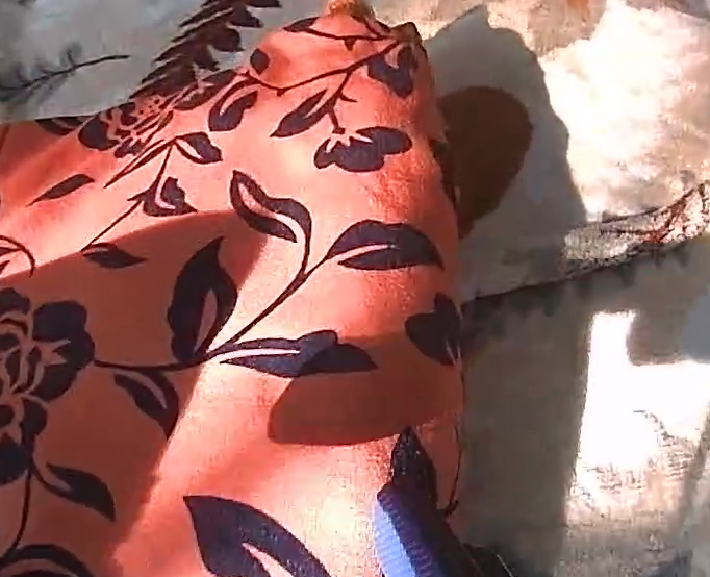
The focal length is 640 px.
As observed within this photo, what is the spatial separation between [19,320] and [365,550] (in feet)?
0.43

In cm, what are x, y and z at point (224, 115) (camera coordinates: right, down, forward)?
(-4.4, -6.2, 21.8)

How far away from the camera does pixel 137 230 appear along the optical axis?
19.7 centimetres

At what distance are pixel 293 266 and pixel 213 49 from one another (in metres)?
0.21

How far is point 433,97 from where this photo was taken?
22.6 centimetres

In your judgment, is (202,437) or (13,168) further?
(13,168)

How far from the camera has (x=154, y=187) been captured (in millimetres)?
207

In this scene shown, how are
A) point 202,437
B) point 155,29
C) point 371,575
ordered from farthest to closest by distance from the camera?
point 155,29, point 202,437, point 371,575

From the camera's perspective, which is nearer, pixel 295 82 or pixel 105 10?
pixel 295 82

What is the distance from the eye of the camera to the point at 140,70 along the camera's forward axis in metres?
0.34

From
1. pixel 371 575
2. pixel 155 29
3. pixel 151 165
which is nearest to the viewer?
pixel 371 575

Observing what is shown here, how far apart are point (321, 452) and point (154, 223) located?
96 millimetres

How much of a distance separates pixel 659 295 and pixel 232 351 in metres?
0.15

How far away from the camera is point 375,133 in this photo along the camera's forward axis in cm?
20.1

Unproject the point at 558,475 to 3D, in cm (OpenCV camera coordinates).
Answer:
(6.6, 5.6, 18.8)

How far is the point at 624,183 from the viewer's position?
0.807 feet

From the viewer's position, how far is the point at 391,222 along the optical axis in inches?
7.23

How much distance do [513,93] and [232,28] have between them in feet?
0.54

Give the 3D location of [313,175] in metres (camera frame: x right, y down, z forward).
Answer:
(-0.012, -0.035, 0.197)

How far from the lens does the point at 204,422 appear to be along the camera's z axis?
159 mm

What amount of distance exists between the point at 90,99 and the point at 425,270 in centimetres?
24.8

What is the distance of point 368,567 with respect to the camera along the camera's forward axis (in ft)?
0.44

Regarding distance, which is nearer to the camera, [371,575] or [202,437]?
[371,575]
